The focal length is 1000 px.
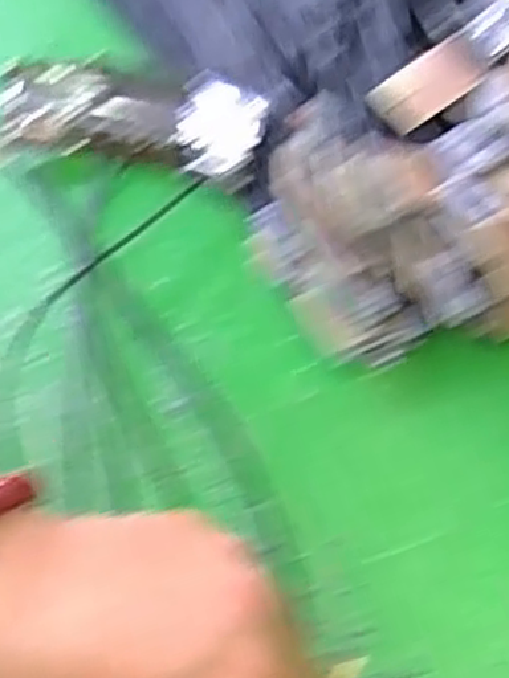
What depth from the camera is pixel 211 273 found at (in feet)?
1.203

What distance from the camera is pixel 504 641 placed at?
306mm

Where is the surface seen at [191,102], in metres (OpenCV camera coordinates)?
(-0.024, -0.091, 0.384)

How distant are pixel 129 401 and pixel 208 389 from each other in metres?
0.027

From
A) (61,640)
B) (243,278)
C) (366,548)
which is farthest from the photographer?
(243,278)

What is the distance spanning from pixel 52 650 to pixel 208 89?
8.99 inches

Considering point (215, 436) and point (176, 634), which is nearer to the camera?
point (176, 634)

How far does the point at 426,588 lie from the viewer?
0.314 m

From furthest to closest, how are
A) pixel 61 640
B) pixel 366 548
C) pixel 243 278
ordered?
pixel 243 278, pixel 366 548, pixel 61 640

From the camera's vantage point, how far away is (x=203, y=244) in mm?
373

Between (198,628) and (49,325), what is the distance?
154 millimetres

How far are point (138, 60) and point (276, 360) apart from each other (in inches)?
5.31

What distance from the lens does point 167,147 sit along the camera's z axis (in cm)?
38.5

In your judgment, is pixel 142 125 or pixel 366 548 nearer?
pixel 366 548

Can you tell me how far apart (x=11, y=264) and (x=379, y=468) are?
154mm

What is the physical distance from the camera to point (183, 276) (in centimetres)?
36.8

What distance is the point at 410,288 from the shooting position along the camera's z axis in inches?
13.09

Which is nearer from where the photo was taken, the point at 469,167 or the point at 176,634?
the point at 176,634

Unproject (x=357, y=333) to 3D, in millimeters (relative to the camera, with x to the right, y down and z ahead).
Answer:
(35, -2, 342)

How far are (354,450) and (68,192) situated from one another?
0.494ft

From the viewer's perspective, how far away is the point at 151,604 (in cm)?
23.9

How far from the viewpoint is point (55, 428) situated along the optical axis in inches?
13.54

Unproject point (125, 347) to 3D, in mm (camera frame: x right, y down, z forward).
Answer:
(-45, 3, 355)
